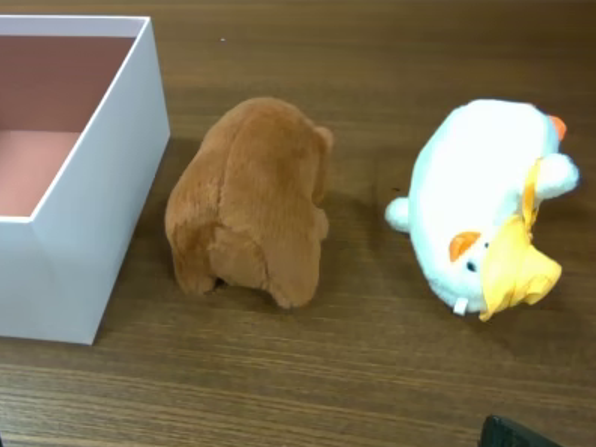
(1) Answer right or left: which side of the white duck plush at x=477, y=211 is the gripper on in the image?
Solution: Left
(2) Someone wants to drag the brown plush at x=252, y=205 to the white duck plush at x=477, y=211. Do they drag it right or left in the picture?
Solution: Right
